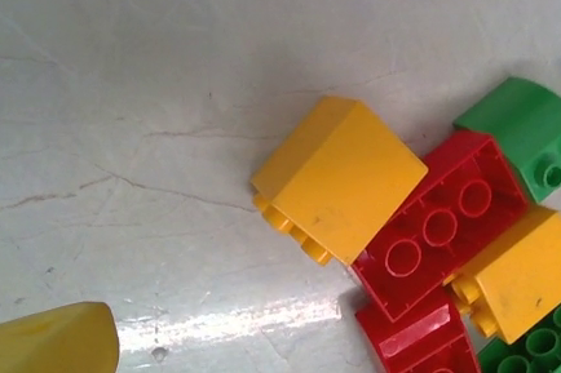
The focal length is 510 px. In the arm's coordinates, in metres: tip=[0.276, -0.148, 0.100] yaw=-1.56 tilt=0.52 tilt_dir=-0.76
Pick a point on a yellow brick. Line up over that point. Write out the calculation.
Yellow brick: at (336, 177)
Spot straight below the gripper: (249, 225)
Error right in the image ~ 0.018 m
Error up in the image ~ 0.020 m
Image right, in the arm's axes = (cos(yaw), sin(yaw)) = (cos(-1.56), sin(-1.56)) = (0.011, -1.000)
Image up, in the arm's axes = (-sin(yaw), cos(yaw)) = (1.000, 0.011)
Move = error right * image right + error up * image up = 0.018 * (0.011, -1.000) + 0.020 * (1.000, 0.011) = (0.020, -0.018) m
New position = tip + move = (0.276, -0.148) + (0.020, -0.018) = (0.296, -0.166) m
Length of the move = sqrt(0.020**2 + (-0.018)**2) = 0.027 m
Already lined up (within 0.02 m)? 0.027 >= 0.02, so no
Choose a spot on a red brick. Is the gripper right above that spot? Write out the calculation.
Red brick: at (440, 222)
Spot straight below the gripper: (249, 225)
Error right in the image ~ 0.062 m
Error up in the image ~ -0.001 m
Image right, in the arm's axes = (cos(yaw), sin(yaw)) = (cos(-1.56), sin(-1.56)) = (0.011, -1.000)
Image up, in the arm's axes = (-sin(yaw), cos(yaw)) = (1.000, 0.011)
Move = error right * image right + error up * image up = 0.062 * (0.011, -1.000) + (-0.001) * (1.000, 0.011) = (0.000, -0.062) m
New position = tip + move = (0.276, -0.148) + (0.000, -0.062) = (0.276, -0.210) m
Length of the move = sqrt(0.000**2 + (-0.062)**2) = 0.062 m
Lined up (within 0.02 m)? 0.062 >= 0.02, so no
